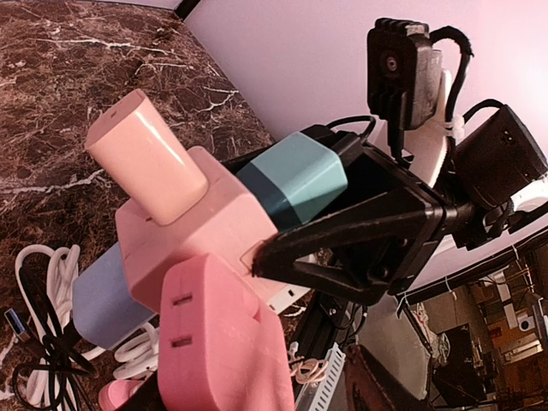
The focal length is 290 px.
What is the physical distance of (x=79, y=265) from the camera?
24.2 cm

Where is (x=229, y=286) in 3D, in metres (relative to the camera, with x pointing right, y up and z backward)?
(-0.012, -0.026, -0.093)

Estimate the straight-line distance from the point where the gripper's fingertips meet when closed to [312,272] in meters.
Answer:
0.046

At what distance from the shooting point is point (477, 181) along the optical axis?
0.541 ft

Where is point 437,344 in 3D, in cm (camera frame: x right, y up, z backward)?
(209.0, -169.2, -291.4)

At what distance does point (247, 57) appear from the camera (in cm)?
67.6

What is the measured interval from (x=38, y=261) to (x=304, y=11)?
2.244 feet

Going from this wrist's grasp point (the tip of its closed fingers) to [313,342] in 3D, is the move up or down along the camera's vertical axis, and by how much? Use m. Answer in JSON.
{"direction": "down", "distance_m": 0.162}

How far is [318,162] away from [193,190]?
0.060m

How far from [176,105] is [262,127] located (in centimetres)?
22.8

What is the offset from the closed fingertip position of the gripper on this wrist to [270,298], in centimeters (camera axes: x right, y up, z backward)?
(-0.1, 1.1, -4.1)

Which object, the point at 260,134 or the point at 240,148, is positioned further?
the point at 260,134

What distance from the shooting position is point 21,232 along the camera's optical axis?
20.9cm

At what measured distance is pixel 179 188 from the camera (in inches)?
3.95

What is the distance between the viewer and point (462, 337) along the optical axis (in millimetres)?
2700

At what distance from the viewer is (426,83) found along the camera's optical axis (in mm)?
115

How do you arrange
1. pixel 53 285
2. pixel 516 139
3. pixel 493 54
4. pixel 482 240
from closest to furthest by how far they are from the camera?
pixel 516 139 < pixel 53 285 < pixel 482 240 < pixel 493 54

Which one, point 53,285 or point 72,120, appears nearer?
point 53,285

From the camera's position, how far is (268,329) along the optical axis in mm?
105

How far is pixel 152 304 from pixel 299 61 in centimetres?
65.9

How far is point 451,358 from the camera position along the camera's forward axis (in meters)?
2.636

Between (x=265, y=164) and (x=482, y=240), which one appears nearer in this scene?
(x=265, y=164)

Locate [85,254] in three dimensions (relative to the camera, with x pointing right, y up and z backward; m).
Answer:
(-0.181, -0.048, -0.252)

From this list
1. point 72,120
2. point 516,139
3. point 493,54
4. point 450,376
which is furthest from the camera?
point 450,376

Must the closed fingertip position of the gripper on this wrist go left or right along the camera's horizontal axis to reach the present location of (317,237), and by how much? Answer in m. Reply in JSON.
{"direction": "right", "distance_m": 0.018}

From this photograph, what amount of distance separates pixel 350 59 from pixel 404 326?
697 millimetres

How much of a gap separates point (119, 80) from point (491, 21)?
0.726m
